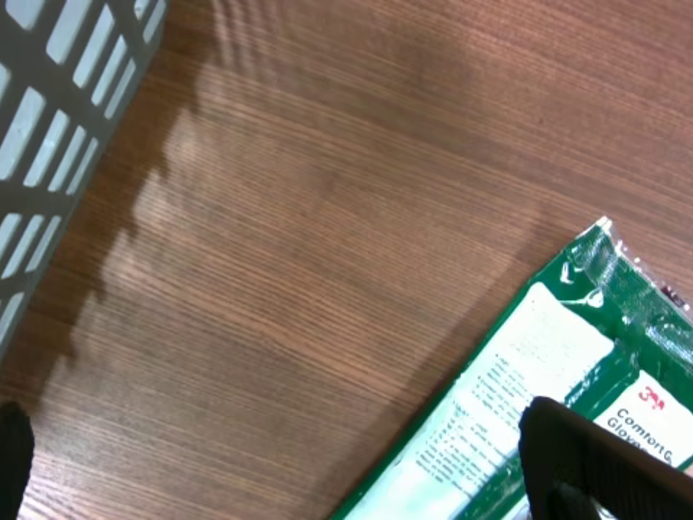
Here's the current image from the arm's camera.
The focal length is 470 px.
Q1. is the wipes packet left of the jaws
A1. No.

Q2. What distance is the wipes packet from the camera at in metres?
A2. 0.248

